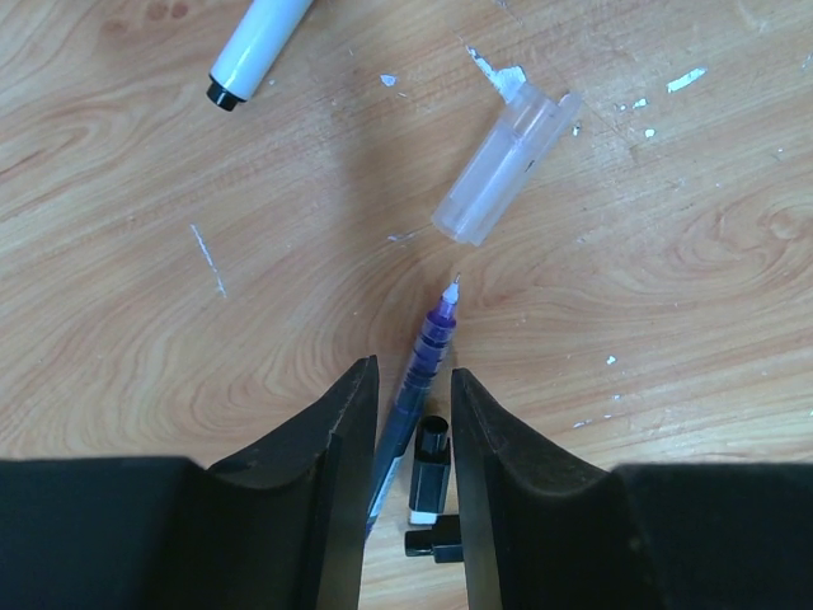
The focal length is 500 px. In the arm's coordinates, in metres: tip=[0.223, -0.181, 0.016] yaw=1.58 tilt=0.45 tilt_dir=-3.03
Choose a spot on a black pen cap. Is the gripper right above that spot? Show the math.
Black pen cap: pixel (430, 468)
Going straight down, the gripper lands at: (411, 371)
Error right in the image ≈ 0.007 m
Error up in the image ≈ -0.033 m
Image right, in the arm's axes = (cos(yaw), sin(yaw)) = (cos(1.58), sin(1.58)) = (-0.009, 1.000)
Image up, in the arm's axes = (-sin(yaw), cos(yaw)) = (-1.000, -0.009)
Move = error right × image right + error up × image up = 0.007 × (-0.009, 1.000) + (-0.033) × (-1.000, -0.009) = (0.033, 0.007) m
Goal = tip + move = (0.223, -0.181) + (0.033, 0.007) = (0.256, -0.174) m
Length of the move = √(0.033² + 0.007²) = 0.034 m
Lined up (within 0.02 m)? 0.034 ≥ 0.02, so no
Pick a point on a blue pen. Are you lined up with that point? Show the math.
Blue pen: pixel (435, 333)
Going straight down, the gripper lands at: (411, 371)
Error right in the image ≈ 0.006 m
Error up in the image ≈ 0.014 m
Image right, in the arm's axes = (cos(yaw), sin(yaw)) = (cos(1.58), sin(1.58)) = (-0.009, 1.000)
Image up, in the arm's axes = (-sin(yaw), cos(yaw)) = (-1.000, -0.009)
Move = error right × image right + error up × image up = 0.006 × (-0.009, 1.000) + 0.014 × (-1.000, -0.009) = (-0.014, 0.006) m
Goal = tip + move = (0.223, -0.181) + (-0.014, 0.006) = (0.209, -0.175) m
Length of the move = √((-0.014)² + 0.006²) = 0.015 m
Lined up (within 0.02 m)? 0.015 < 0.02, so yes
